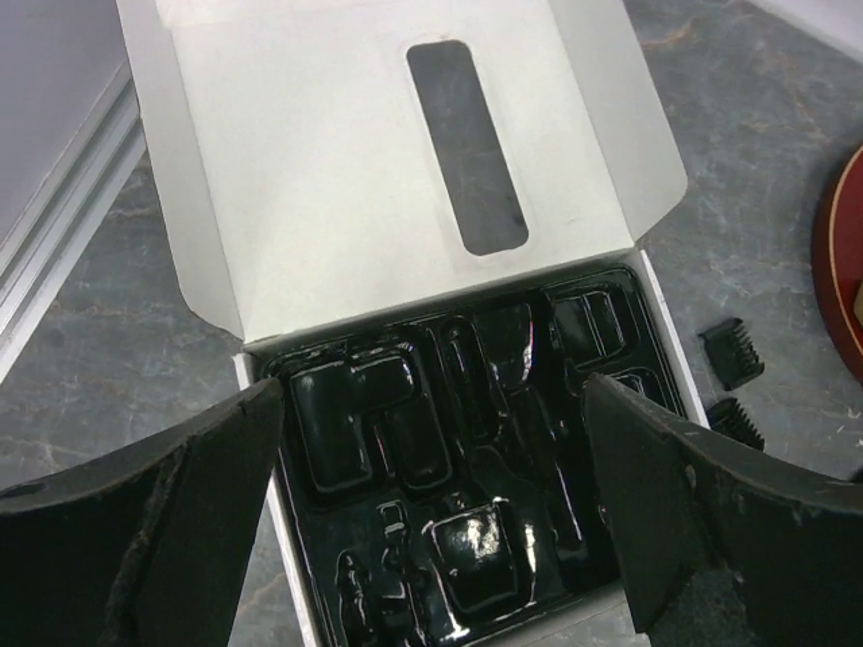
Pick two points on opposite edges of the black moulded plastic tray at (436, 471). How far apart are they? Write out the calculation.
Actual size ≈ 19.4 cm
Edges: (443, 309), (526, 621)
Size in the image = √((526 - 443)² + (621 - 309)²) = 323 px
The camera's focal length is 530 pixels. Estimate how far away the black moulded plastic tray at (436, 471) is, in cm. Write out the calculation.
Distance = focal length × actual size / size in the image = 530 × 19.4 / 323 = 31.8 cm
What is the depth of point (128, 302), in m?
0.350
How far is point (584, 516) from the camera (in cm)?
34.3
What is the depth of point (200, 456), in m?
0.098
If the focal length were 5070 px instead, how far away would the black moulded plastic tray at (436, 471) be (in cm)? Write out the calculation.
Distance = focal length × actual size / size in the image = 5070 × 19.4 / 323 = 304.5 cm
